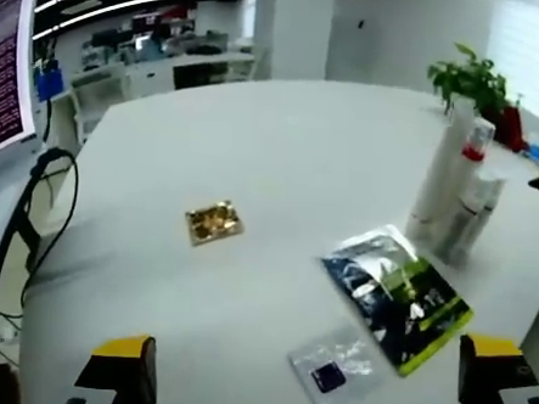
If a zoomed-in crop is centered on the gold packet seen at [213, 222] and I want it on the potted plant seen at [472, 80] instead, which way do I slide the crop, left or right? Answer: right
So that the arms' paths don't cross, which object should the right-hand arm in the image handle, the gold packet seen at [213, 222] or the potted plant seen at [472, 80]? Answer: the potted plant
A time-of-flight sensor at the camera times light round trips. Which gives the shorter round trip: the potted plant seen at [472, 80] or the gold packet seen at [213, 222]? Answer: the gold packet
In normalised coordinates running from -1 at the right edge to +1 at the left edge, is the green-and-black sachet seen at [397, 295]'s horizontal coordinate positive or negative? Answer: negative
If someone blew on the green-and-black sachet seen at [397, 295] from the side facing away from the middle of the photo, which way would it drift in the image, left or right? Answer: left
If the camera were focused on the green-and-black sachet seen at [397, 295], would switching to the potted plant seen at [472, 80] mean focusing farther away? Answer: yes
